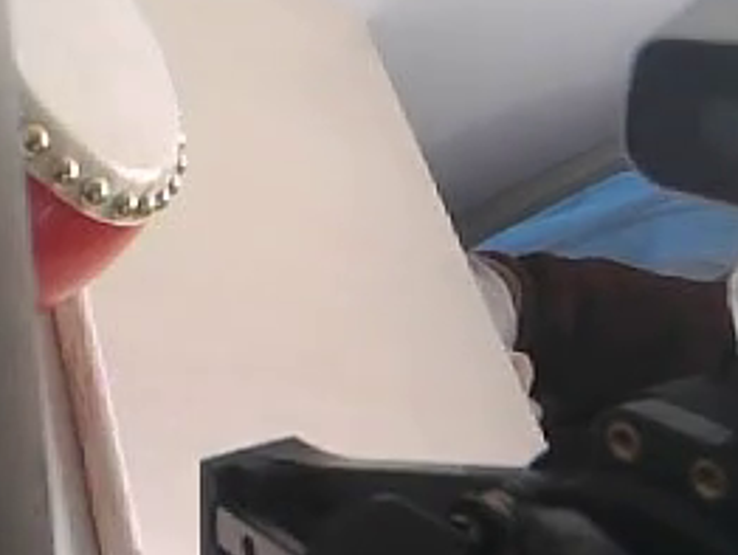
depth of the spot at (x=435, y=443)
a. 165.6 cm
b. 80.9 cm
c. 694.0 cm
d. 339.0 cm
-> b. 80.9 cm
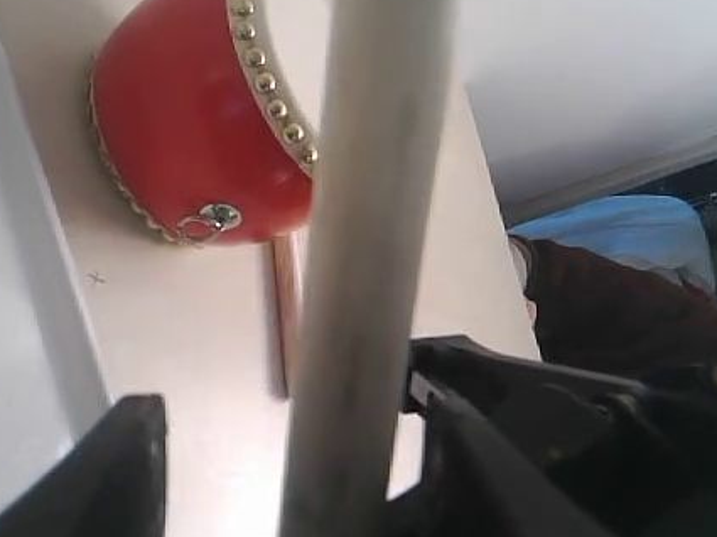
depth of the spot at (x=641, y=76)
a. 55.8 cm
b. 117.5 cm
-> b. 117.5 cm
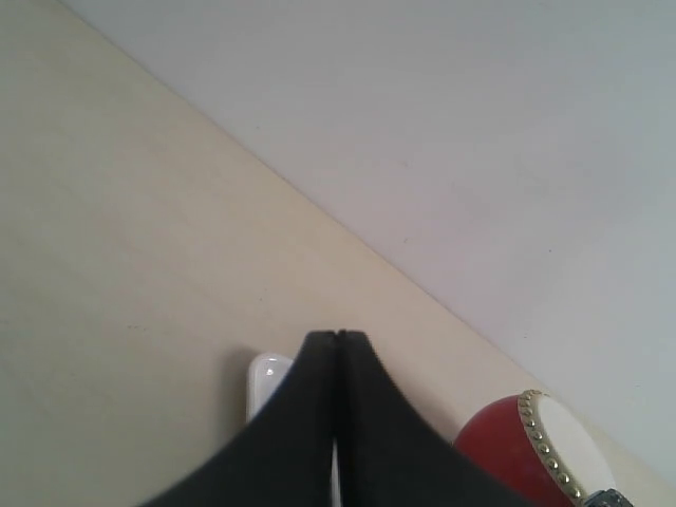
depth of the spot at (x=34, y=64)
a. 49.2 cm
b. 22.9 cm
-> a. 49.2 cm
